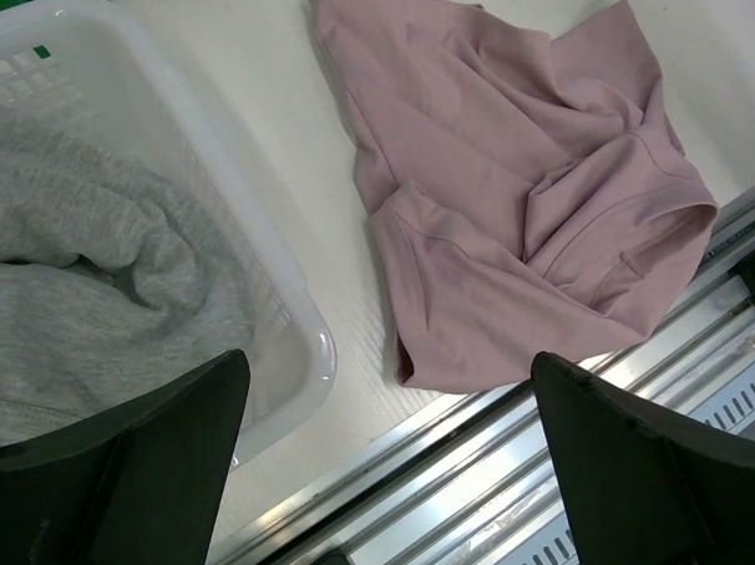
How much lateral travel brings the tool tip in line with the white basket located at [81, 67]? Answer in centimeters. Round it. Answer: Should be 19 cm left.
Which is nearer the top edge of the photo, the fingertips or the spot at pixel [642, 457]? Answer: The fingertips are nearer the top of the photo than the spot at pixel [642, 457].
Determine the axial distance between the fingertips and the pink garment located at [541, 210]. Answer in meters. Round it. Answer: 0.21 m from the fingertips.
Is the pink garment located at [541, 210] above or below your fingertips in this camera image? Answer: In the camera image, the pink garment located at [541, 210] is above the fingertips.
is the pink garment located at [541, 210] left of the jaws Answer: no
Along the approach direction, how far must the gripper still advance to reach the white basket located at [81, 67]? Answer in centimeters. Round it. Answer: Estimated 20 cm.
